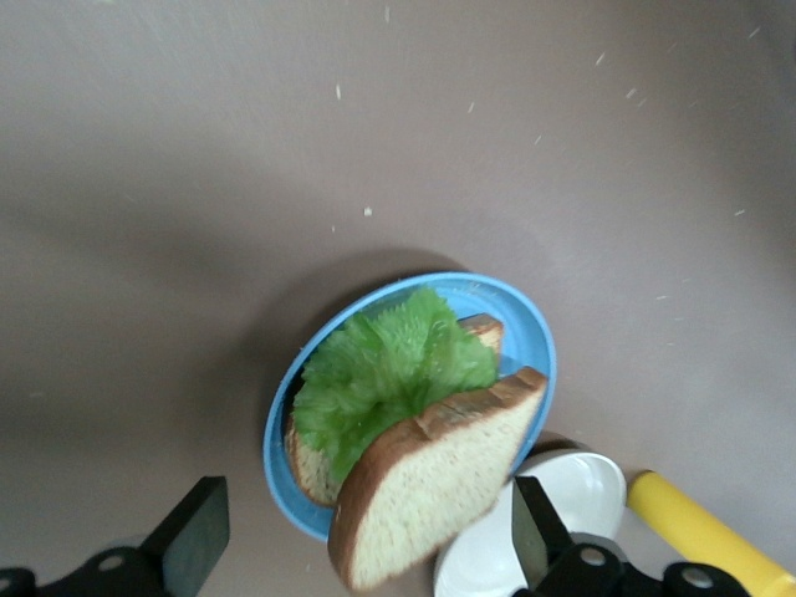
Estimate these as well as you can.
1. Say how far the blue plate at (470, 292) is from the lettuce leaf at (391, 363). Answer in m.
I get 0.072 meters.
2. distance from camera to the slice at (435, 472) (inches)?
8.8 inches or so.
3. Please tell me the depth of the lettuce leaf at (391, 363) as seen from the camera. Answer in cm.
About 25.7 centimeters.
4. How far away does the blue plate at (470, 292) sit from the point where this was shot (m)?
It's roughly 0.294 meters from the lens.
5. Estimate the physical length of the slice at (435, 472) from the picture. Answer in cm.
My estimate is 13.4 centimeters.
